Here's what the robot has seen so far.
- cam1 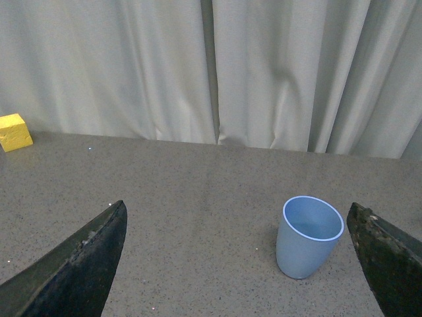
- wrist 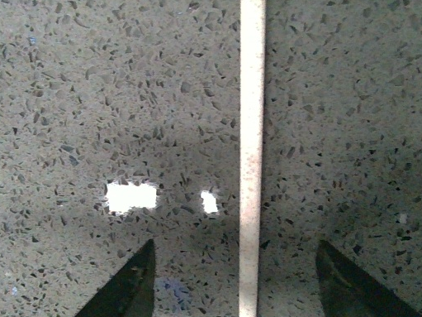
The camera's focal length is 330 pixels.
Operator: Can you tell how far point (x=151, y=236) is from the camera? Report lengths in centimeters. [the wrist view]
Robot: 11.1 cm
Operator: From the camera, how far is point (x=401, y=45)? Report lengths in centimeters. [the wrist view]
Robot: 9.3 cm
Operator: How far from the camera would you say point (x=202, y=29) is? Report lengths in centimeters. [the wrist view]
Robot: 9.8 cm
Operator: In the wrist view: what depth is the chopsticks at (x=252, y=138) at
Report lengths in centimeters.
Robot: 9.8 cm
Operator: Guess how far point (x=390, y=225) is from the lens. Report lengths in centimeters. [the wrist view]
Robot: 10.1 cm
